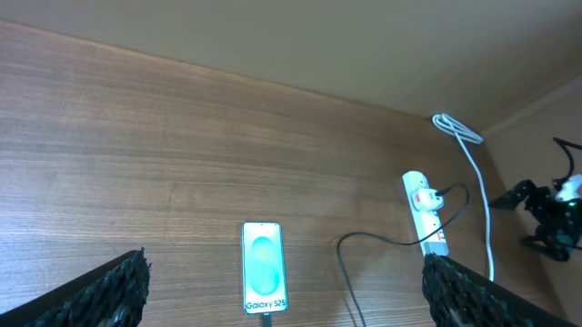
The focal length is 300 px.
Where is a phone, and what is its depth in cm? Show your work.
Position in the image: (264, 262)
Edges: (243, 268), (284, 265)
Size in the image = sqrt((284 - 243)^2 + (268 - 265)^2) = 41 px
Real size ≈ 6.9 cm
Depth = focal length * real size / size in the image = 300 * 6.9 / 41 = 50.5 cm
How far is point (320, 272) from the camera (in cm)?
53.1
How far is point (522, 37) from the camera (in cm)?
64.7
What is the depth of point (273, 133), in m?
0.639
